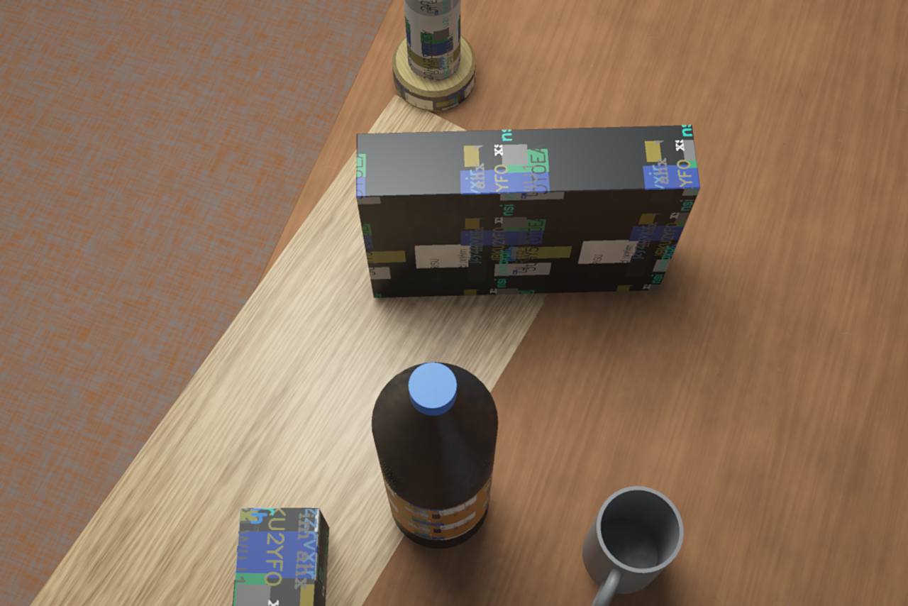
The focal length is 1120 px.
The distance from the camera to pixel [154, 445] is 40 inches.
Pixel [489, 406] appears at a camera distance of 30 inches.
The box at [523, 208] lies at a distance from the mug at [632, 541] of about 12 inches.
The z-distance from the camera to the box at [523, 208] is 36 inches.
The distance of the bottle at [436, 452] from pixel [460, 533] is about 8 inches.
